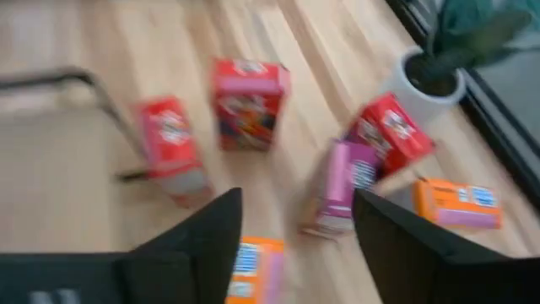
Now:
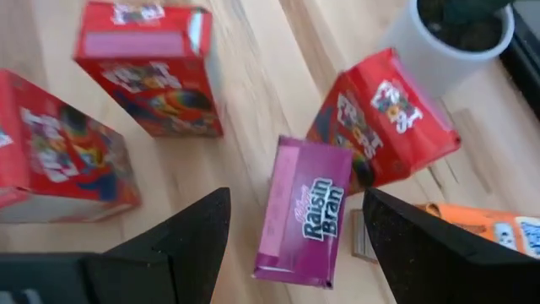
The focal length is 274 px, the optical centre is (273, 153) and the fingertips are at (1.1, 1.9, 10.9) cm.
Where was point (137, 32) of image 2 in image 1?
[249, 78]
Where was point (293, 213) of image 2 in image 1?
[346, 178]
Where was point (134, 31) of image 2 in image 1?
[248, 77]
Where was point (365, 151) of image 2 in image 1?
[378, 153]
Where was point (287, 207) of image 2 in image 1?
[342, 175]
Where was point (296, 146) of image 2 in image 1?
[346, 144]
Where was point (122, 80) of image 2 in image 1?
[229, 105]
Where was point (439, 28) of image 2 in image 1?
[417, 82]
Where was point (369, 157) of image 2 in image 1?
[381, 156]
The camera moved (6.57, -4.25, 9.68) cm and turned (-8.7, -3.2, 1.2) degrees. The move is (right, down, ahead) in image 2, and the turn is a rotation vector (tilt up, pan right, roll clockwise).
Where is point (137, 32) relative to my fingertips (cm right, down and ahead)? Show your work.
Same point in image 1: (249, 78)
Lens distortion: small
Corrected for the turn = (249, 78) rotated by (8.7, 3.2, -1.2) degrees = (261, 32)
Shift in x = 261 - 137 = 124 px
Pixels from centre = 261 - 273 = -12 px
Depth = (focal length * move right - pixels from centre * move ahead) / shift = (274 * 6.57 - (-12) * 9.68) / 124 = (1800.18 - (-116.16)) / 124 = 1916.34 / 124 = 15.5 cm
Right of the camera = (x - centre x) * depth / focal length = (137 - 273) * 15.5 / 274 = -7.7 cm
Down from the camera = (y - centre y) * depth / focal length = (32 - 153) * 15.5 / 274 = -6.8 cm
Offset = (right, down, depth) - fingertips = (-7.7, -6.8, 15.5) - (1.1, 1.9, 10.9) = (-8.8, -8.7, 4.6) cm
Between the fingers? no
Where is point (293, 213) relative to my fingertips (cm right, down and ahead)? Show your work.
Same point in image 1: (346, 178)
Lens distortion: small
Corrected for the turn = (346, 178) rotated by (8.7, 3.2, -1.2) degrees = (363, 135)
Shift in y = 135 - 213 = -78 px
Pixels from centre = 135 - 153 = -18 px
Depth = (focal length * move down - pixels from centre * move ahead) / shift = (274 * (-4.25) - (-18) * 9.68) / (-78) = (-1164.5 - (-174.24)) / (-78) = -990.26 / (-78) = 12.7 cm
Right of the camera = (x - centre x) * depth / focal length = (293 - 273) * 12.7 / 274 = 0.9 cm
Down from the camera = (y - centre y) * depth / focal length = (213 - 153) * 12.7 / 274 = 2.8 cm
Offset = (right, down, depth) - fingertips = (0.9, 2.8, 12.7) - (1.1, 1.9, 10.9) = (-0.2, 0.9, 1.8) cm
Between the fingers? maybe
